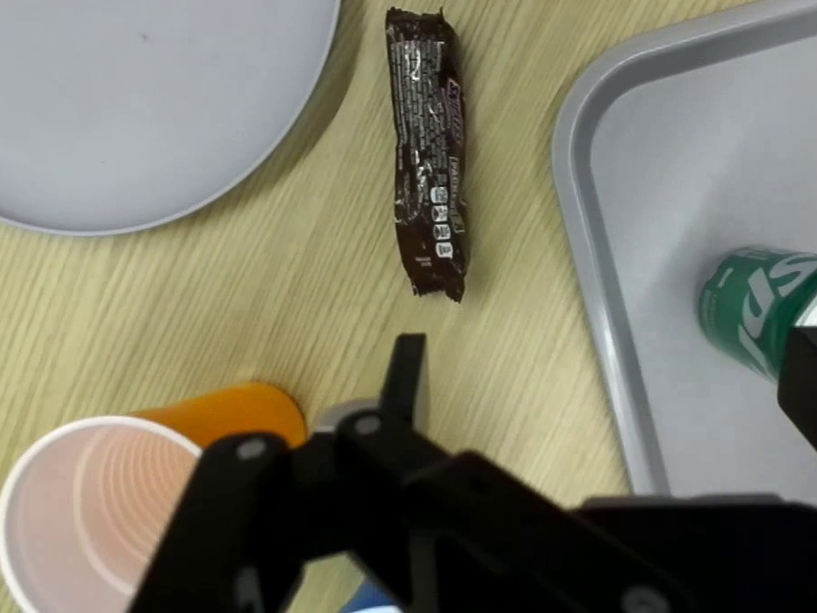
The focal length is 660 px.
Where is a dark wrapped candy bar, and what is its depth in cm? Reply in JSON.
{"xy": [430, 157], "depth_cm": 30.2}
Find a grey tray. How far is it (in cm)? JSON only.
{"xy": [710, 146], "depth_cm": 32.7}
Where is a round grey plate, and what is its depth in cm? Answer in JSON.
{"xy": [108, 92], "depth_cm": 33.3}
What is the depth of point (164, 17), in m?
0.329
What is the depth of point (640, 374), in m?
0.338
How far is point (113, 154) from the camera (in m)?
0.334
